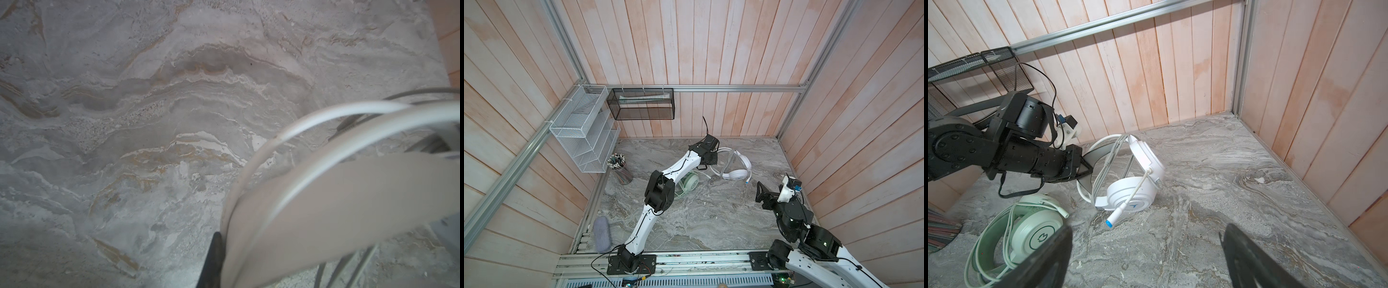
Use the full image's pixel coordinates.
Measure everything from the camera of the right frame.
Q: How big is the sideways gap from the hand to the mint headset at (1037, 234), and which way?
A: For the mint headset at (1037, 234): 9.2 in to the left.
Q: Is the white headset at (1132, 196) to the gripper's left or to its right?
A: Left, no doubt.
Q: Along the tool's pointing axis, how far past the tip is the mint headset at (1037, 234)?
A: I'd say 6.7 in.
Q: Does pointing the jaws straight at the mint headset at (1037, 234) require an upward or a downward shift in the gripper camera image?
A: Down from the camera's view.
